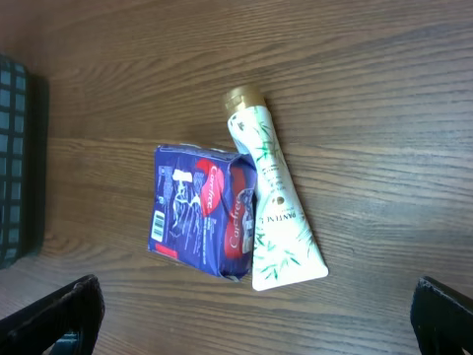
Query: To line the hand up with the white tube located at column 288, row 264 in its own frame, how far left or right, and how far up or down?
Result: 31 millimeters right, 141 millimeters down
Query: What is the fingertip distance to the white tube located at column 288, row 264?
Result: 231 millimeters
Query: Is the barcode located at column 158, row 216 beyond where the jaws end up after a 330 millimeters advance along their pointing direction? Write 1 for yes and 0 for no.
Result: 0
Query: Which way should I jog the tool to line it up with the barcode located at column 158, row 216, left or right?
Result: left
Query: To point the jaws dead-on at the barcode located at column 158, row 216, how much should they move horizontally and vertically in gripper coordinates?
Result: 111 millimeters left, 120 millimeters down
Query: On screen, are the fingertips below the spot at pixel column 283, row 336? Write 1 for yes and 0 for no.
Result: 0
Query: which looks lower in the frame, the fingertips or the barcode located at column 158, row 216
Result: the fingertips
